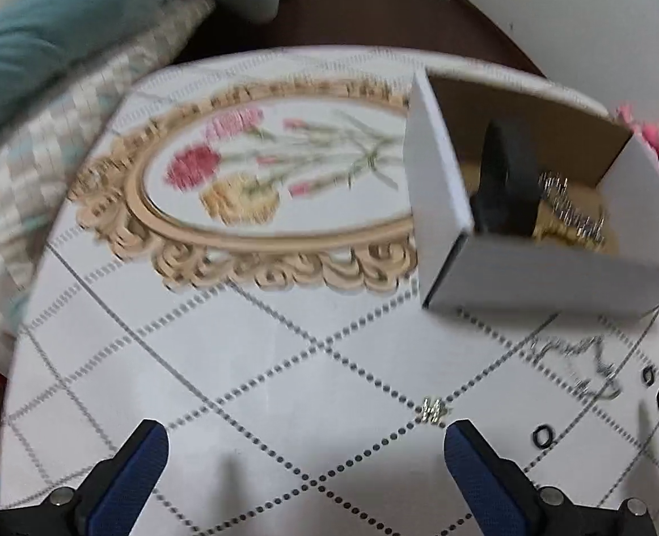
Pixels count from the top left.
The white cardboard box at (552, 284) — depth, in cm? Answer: Approx. 14.3 cm.
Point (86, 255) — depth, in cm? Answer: Approx. 20.1 cm.
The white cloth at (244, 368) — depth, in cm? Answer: Approx. 16.3 cm.
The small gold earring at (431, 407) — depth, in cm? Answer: Approx. 15.2 cm.
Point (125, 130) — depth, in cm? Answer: Approx. 26.8 cm.
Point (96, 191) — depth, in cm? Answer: Approx. 23.1 cm.
